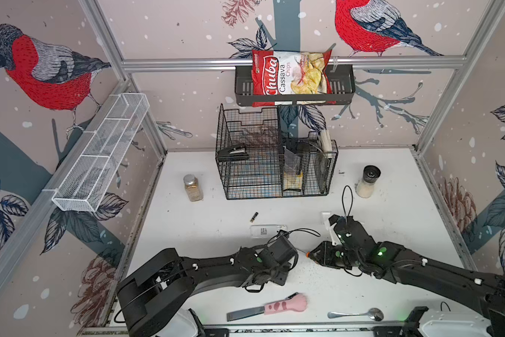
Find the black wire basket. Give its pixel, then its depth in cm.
(250, 156), 89.5 cm
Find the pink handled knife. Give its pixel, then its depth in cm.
(296, 302), 80.1 cm
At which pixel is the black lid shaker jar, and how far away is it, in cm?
(366, 188), 103.7 cm
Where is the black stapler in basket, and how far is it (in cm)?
(231, 153), 91.1 cm
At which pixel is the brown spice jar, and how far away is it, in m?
(192, 184), 0.992 m
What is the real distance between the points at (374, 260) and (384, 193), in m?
0.521
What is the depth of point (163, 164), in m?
1.204
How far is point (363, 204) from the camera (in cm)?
105.2
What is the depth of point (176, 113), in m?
1.123
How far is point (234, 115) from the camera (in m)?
1.068
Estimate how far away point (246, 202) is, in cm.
106.1
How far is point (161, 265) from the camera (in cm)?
45.9
